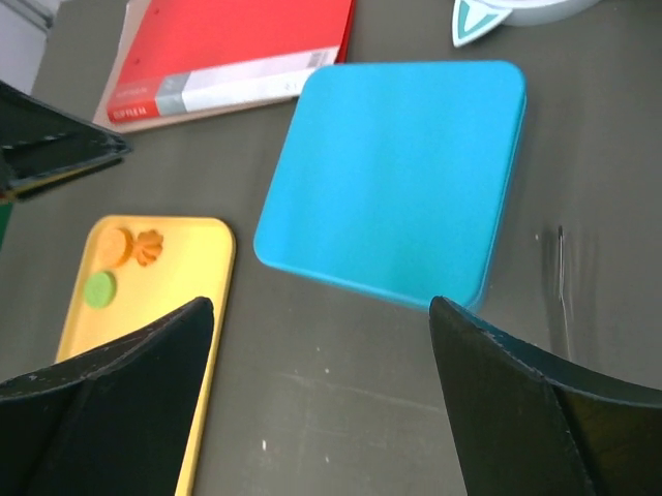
The 3D distance between the surface at (249,40) and the surface at (442,229) comes to 34.0 cm.
distance from the surface at (276,215) to the surface at (364,216) is roughly 7.8 cm
The photo places the surface at (364,216) at a depth of 30.3 cm.
The camera sees the surface at (608,186) at a depth of 30.5 cm.
